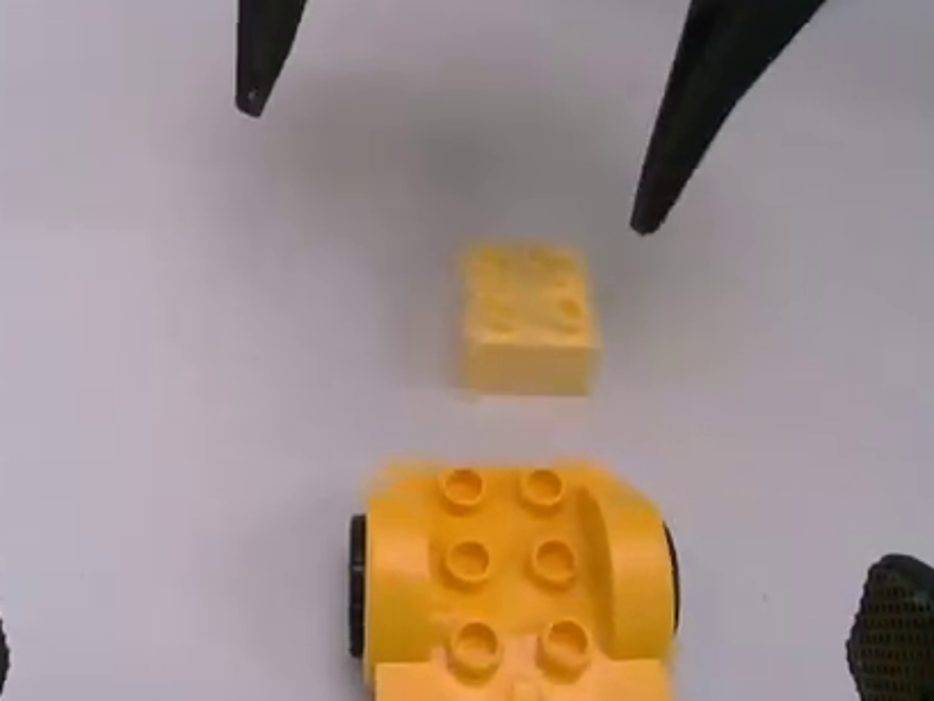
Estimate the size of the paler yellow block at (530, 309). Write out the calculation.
Physical size ≈ 4.0 cm
Edges: (530, 245), (530, 393)
Size in the image = 393 - 245 = 148 px
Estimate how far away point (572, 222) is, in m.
0.274
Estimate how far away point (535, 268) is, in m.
0.230
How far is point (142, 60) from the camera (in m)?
0.326
